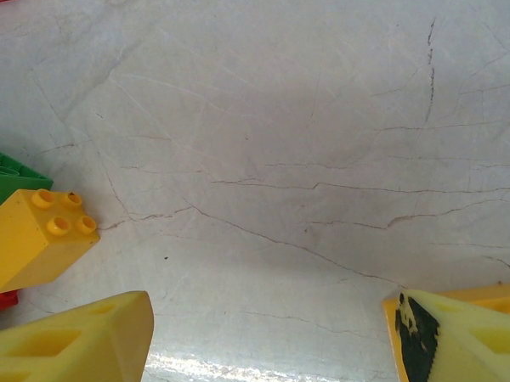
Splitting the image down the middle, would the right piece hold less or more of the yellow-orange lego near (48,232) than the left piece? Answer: less
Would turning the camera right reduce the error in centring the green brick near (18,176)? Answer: no
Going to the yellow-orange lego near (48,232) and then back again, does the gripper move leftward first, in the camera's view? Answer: yes
